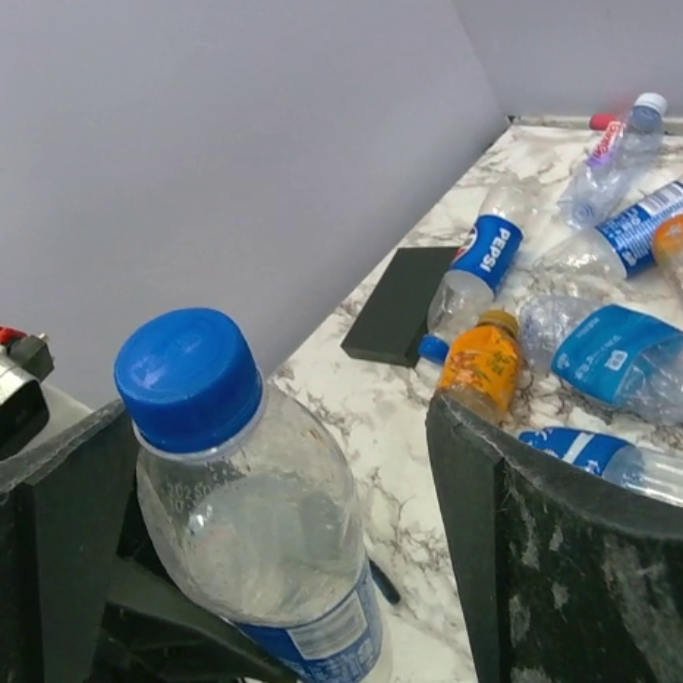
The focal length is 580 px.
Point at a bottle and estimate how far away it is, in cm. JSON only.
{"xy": [248, 500], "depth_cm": 16.8}
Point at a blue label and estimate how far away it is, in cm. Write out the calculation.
Location: (600, 356)
Edge pixels: (575, 386), (653, 316)
Apparent size = sqrt((653 - 575)^2 + (386 - 316)^2) = 105 px
Physical size ≈ 8.3 cm
Depth = focal length * physical size / apparent size = 580 * 8.3 / 105 = 45.8 cm
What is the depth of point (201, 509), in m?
0.167
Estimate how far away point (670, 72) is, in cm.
60.6
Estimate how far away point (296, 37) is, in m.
0.690
